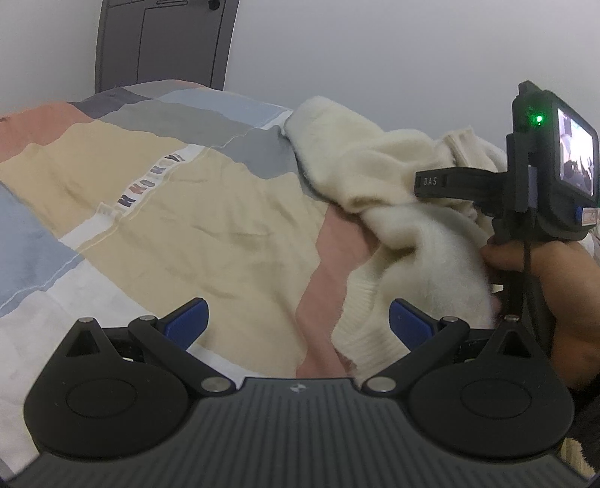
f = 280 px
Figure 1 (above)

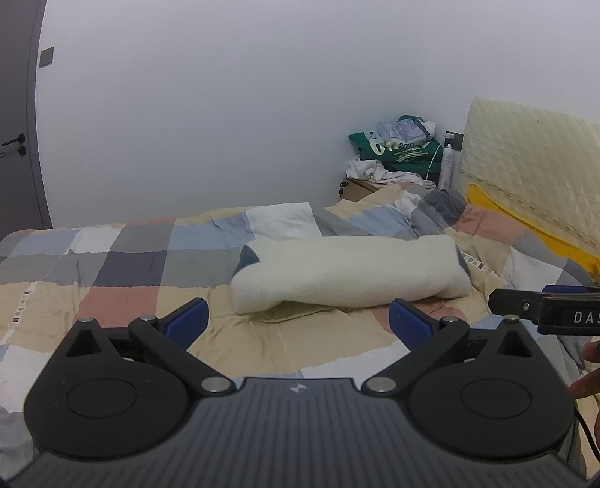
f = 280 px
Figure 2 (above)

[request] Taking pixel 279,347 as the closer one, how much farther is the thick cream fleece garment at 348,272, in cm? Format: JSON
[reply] {"value_cm": 11.1}
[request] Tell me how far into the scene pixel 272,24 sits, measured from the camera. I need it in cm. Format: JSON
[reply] {"value_cm": 117.0}
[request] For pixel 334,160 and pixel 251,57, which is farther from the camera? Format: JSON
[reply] {"value": "pixel 334,160"}
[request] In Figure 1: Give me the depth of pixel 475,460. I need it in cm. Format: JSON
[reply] {"value_cm": 3.5}
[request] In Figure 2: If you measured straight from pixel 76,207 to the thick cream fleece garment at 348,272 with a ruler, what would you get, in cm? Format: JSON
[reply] {"value_cm": 152.2}
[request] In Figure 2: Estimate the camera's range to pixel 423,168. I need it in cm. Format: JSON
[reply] {"value_cm": 146.9}
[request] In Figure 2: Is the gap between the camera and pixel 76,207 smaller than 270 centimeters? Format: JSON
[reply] {"value": true}
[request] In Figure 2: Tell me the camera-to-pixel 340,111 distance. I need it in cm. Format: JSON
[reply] {"value_cm": 149.6}
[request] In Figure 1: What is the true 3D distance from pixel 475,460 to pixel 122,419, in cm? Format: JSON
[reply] {"value_cm": 7.2}
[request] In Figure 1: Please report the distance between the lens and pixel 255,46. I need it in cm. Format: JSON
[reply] {"value_cm": 111.1}
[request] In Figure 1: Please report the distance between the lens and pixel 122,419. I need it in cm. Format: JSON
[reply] {"value_cm": 4.3}
